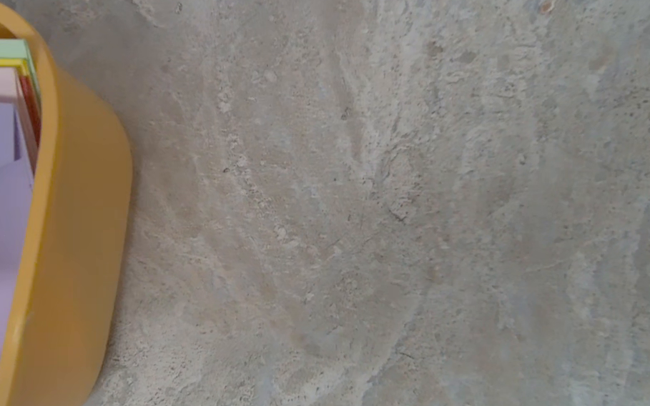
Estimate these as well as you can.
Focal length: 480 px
The real-world distance between point (17,333) and point (8,166) is approximately 6.1 centimeters.
The distance separating point (61,129) and point (58,43) is roughly 11.0 centimeters.
A straight line from point (269,403) to point (327,49) would be 13.9 centimeters long.
In this photo, of point (269,403) and point (17,333), the more distant one is point (269,403).
Measured from the camera, the farther of point (61,129) and point (327,49) is point (327,49).
The depth at point (58,43) is 23.8 centimeters.
